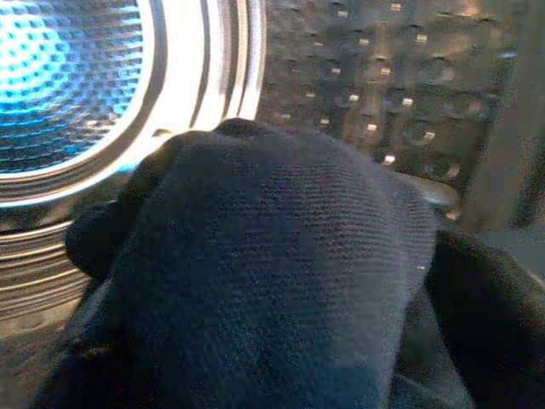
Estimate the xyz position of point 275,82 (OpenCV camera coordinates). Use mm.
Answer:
(-2, -154, 440)

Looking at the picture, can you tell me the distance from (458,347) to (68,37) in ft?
1.480

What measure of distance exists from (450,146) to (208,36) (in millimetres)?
327

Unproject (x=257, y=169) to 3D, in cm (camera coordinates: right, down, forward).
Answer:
(-0.3, -0.6, 6.2)

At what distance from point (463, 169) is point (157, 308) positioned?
0.273m

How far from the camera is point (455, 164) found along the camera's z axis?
0.274 metres

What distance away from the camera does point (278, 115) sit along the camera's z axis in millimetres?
442

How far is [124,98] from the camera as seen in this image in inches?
17.06

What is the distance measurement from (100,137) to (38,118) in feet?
0.218

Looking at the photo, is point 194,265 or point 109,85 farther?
point 109,85

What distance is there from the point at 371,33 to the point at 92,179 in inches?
13.99

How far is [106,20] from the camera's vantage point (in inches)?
15.15

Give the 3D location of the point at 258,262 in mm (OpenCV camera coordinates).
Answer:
(-3, 10, 57)

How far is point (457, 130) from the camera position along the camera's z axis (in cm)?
27.1

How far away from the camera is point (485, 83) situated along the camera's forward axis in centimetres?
25.3

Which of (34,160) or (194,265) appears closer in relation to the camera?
(194,265)

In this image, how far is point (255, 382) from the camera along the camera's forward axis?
5.4cm

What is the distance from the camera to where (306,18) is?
0.386 m

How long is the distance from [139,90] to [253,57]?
0.500 feet

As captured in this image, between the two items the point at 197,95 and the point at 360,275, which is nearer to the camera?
the point at 360,275

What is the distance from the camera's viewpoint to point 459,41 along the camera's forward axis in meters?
0.263
